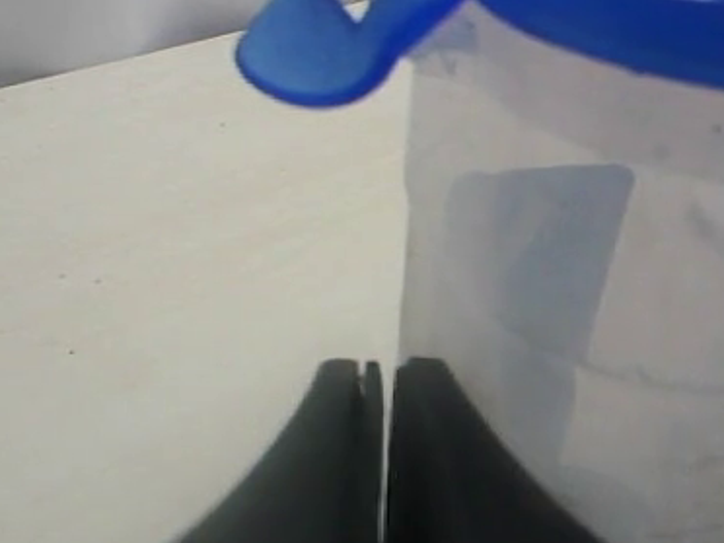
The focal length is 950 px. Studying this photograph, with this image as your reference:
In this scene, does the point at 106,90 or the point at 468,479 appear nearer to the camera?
the point at 468,479

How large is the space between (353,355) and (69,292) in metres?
0.098

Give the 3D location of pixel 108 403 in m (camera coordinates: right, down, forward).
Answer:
(-0.073, 0.038, 0.282)

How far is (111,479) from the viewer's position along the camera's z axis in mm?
260

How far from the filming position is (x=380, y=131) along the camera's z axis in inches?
16.90

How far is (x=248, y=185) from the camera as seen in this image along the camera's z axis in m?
0.385

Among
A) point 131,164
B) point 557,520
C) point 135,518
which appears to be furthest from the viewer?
point 131,164

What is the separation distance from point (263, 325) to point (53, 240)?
3.54 inches

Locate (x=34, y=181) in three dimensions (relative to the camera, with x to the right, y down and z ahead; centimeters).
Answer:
(-12.8, -3.5, 37.9)

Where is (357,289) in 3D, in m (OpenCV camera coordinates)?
(-0.002, 0.006, 0.331)

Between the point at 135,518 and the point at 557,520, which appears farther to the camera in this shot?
the point at 135,518

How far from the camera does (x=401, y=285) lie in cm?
33.3

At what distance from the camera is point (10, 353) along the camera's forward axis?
0.298 m

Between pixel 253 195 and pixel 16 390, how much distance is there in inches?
5.02

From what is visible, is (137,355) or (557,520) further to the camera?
(137,355)

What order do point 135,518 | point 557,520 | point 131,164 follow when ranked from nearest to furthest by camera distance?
point 557,520 → point 135,518 → point 131,164

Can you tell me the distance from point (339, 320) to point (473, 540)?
0.793ft

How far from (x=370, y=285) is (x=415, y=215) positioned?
0.038 metres

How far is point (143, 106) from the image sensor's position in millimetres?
438

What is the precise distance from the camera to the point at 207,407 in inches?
11.13

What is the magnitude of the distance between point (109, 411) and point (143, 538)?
0.154ft

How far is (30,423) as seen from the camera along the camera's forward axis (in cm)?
27.5

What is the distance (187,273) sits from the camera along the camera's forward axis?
335mm
